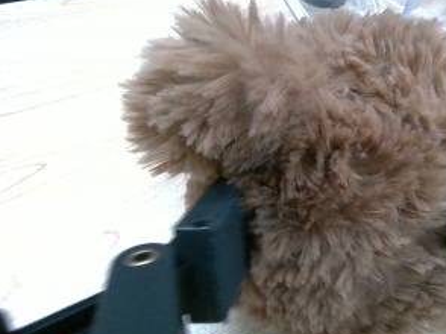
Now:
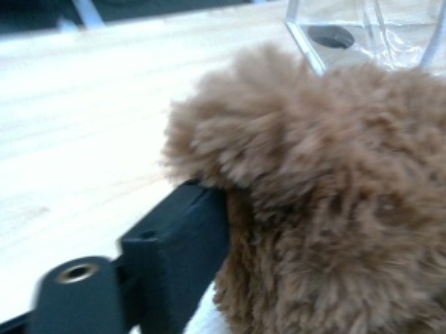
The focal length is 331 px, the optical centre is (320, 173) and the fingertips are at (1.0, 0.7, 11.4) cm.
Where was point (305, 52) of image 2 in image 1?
[296, 13]
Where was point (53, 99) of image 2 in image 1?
[45, 60]
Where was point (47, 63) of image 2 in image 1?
[36, 25]
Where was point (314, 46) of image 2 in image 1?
[305, 7]
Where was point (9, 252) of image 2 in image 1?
[14, 207]
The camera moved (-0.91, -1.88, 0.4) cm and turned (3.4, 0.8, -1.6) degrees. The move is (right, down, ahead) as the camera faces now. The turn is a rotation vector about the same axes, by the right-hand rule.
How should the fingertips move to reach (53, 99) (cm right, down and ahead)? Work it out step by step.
In image 1: (45, 60)
Lens distortion: small
With the camera's turn undone = (45, 60) rotated by (-3.4, -0.8, 1.6) degrees = (45, 73)
Parallax in y = 73 - 99 = -26 px
Pixels from centre = 73 - 173 = -100 px
Depth = (focal length · move down - pixels from centre · move ahead) / parallax = (331 · (-1.88) - (-100) · 0.4) / (-26) = (-622.28 - (-40)) / (-26) = -582.28 / (-26) = 22.4 cm
Right of the camera ≈ -18.3 cm
Down from the camera ≈ -5.1 cm
From the fingertips = (right, down, depth) - fingertips = (-18.3, -5.1, 22.4) - (1.0, 0.7, 11.4) = (-19.3, -5.8, 11.0) cm
Between the fingers? no
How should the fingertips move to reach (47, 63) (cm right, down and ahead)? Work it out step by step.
In image 1: (36, 25)
Lens distortion: small
With the camera's turn undone = (36, 25) rotated by (-3.4, -0.8, 1.6) degrees = (39, 39)
Parallax in y = 39 - 63 = -24 px
Pixels from centre = 39 - 173 = -134 px
Depth = (focal length · move down - pixels from centre · move ahead) / parallax = (331 · (-1.88) - (-134) · 0.4) / (-24) = (-622.28 - (-53.6)) / (-24) = -568.68 / (-24) = 23.7 cm
Right of the camera ≈ -19.8 cm
Down from the camera ≈ -8.0 cm
From the fingertips = (right, down, depth) - fingertips = (-19.8, -8.0, 23.7) - (1.0, 0.7, 11.4) = (-20.8, -8.7, 12.3) cm
Between the fingers? no
